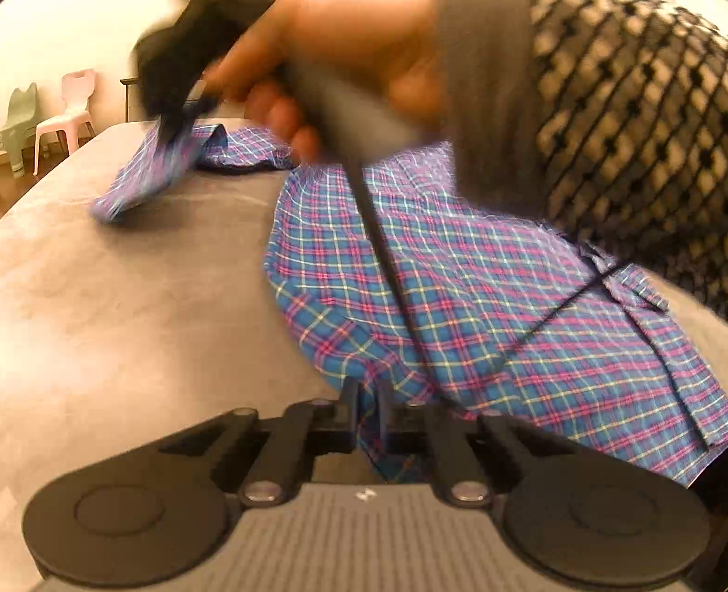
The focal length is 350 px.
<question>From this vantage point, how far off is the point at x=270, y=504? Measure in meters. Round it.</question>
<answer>0.06 m.</answer>
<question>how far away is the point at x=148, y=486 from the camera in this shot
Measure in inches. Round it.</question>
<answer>2 in.</answer>
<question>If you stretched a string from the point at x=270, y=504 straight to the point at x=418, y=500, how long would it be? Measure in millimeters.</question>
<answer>29 mm.</answer>
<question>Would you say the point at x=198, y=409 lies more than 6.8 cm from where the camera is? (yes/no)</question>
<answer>Yes.</answer>
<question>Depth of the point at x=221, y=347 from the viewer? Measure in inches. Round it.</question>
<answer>8 in.</answer>
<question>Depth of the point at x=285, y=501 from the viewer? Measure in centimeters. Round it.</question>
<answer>6 cm.</answer>
